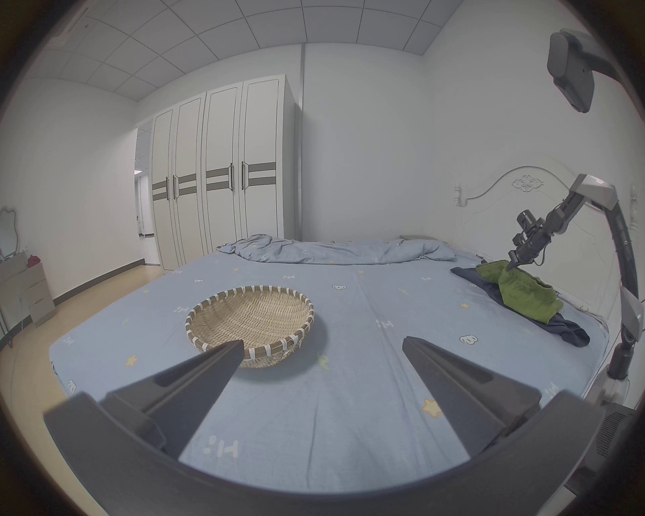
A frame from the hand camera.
How much farther into the scene does pixel 366,172 lie than pixel 207,159 in m? -> 0.48
Please identify which of pixel 181,278 and pixel 379,107 is nearest the camera. -> pixel 181,278
distance from camera to pixel 197,218 in m? -> 1.40
i need the depth for pixel 340,175
Answer in m. -> 1.75
How far does pixel 262,151 sit from pixel 197,218 in m? -> 0.87
How far does the camera sit from pixel 262,151 in m? -> 1.24
So how far is pixel 207,159 from pixel 379,107 in m? -> 1.84
